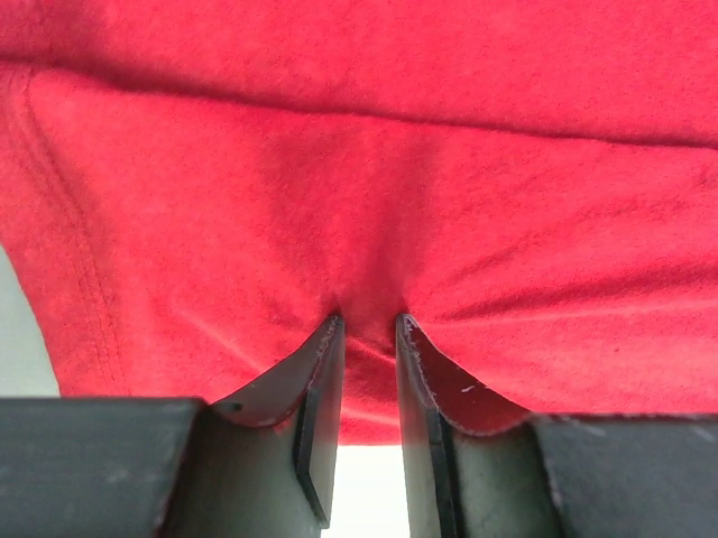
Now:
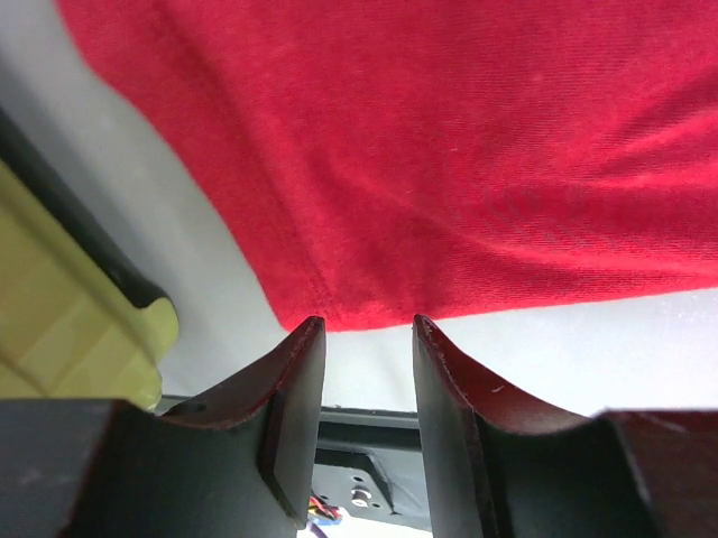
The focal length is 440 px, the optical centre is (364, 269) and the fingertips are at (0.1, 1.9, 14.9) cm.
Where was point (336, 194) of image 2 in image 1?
[168, 327]
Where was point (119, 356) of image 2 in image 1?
out of view
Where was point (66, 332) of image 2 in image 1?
out of view
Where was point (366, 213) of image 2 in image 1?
[191, 347]
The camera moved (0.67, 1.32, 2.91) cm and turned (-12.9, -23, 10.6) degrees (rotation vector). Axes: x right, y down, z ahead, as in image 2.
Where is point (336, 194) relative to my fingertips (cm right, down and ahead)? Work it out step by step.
Same point in image 1: (168, 327)
Lens distortion: small
Corrected for the turn = (168, 327) rotated by (12.9, 23, -10.6) degrees = (360, 242)
Shift in y = 242 − 194 = 48 px
Pixels from centre = 242 − 269 = -27 px
Depth = (focal length × move down − pixels from centre × move ahead) ÷ shift = (440 × 1.32 − (-27) × 2.91) ÷ 48 = (580.8 − (-78.57)) ÷ 48 = 659.37 ÷ 48 = 13.7 cm
Right of the camera = (x − centre x) × depth ÷ focal length = (336 − 364) × 13.7 ÷ 440 = -0.9 cm
Down from the camera = (y − centre y) × depth ÷ focal length = (194 − 269) × 13.7 ÷ 440 = -2.3 cm
Offset = (right, down, depth) − fingertips = (-0.9, -2.3, 13.7) − (0.1, 1.9, 14.9) = (-1.0, -4.2, -1.2) cm
Between the fingers? no
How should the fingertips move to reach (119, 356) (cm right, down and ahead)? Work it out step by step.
Same point in image 1: out of view, so can't triangulate
Depth by eye ≈ 16.9 cm
Right of the camera = (x − centre x) × depth ÷ focal length = (119 − 364) × 16.9 ÷ 440 = -9.4 cm
Down from the camera = (y − centre y) × depth ÷ focal length = (356 − 269) × 16.9 ÷ 440 = 3.3 cm
Offset = (right, down, depth) − fingertips = (-9.4, 3.3, 16.9) − (0.1, 1.9, 14.9) = (-9.5, 1.4, 2.0) cm
Between the fingers? no
